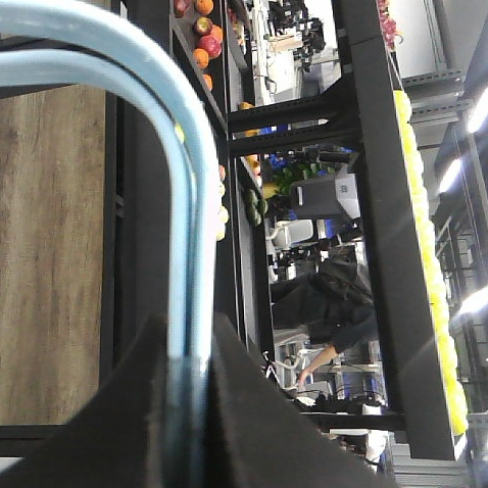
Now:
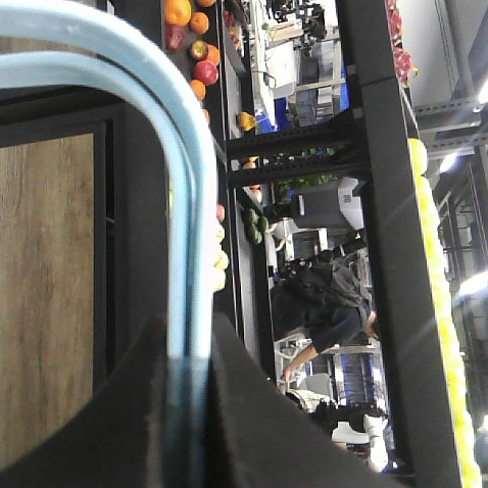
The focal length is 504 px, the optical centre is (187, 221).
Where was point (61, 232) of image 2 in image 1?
[75, 163]
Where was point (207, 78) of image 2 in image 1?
[211, 51]
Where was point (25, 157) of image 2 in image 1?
[43, 101]
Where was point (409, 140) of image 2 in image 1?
[395, 93]
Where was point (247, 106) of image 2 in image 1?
[248, 97]
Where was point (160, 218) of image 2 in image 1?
hidden
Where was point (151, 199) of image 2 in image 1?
hidden
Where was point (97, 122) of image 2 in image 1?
hidden
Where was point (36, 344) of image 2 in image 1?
[48, 261]
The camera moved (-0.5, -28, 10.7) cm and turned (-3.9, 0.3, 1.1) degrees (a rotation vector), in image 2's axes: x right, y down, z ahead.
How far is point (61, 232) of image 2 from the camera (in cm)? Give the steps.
Match in image 1: (75, 163)
Lens distortion: small
Corrected for the turn = (75, 163) rotated by (3.9, -0.3, -1.1) degrees = (70, 130)
Shift in y = 130 - 232 = -102 px
Pixels from centre = 130 - 221 = -91 px
Depth = (focal length * move down - pixels from centre * move ahead) / shift = (504 * (-28) - (-91) * 10.7) / (-102) = (-14112 - (-973.7)) / (-102) = -13138.3 / (-102) = 128.8 cm
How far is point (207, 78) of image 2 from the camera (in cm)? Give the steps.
Match in image 1: (211, 51)
Lens distortion: small
Corrected for the turn = (211, 51) rotated by (3.9, -0.3, -1.1) degrees = (205, 11)
Shift in y = 11 - 78 = -67 px
Pixels from centre = 11 - 221 = -210 px
Depth = (focal length * move down - pixels from centre * move ahead) / shift = (504 * (-28) - (-210) * 10.7) / (-67) = (-14112 - (-2247)) / (-67) = -11865 / (-67) = 177.1 cm
